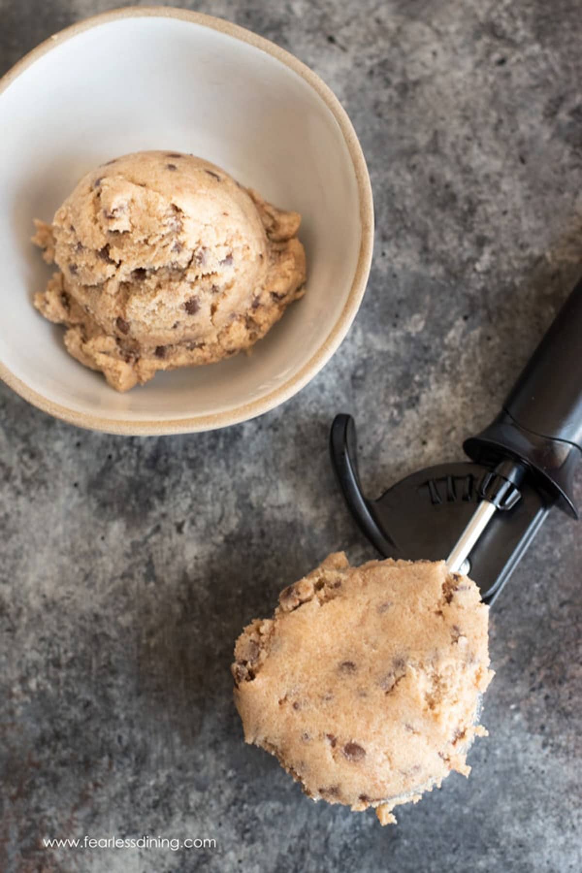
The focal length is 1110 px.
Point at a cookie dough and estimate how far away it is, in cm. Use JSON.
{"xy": [367, 681], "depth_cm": 26.3}
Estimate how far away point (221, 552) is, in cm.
30.5
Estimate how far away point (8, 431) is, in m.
0.309
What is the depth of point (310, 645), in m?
0.267
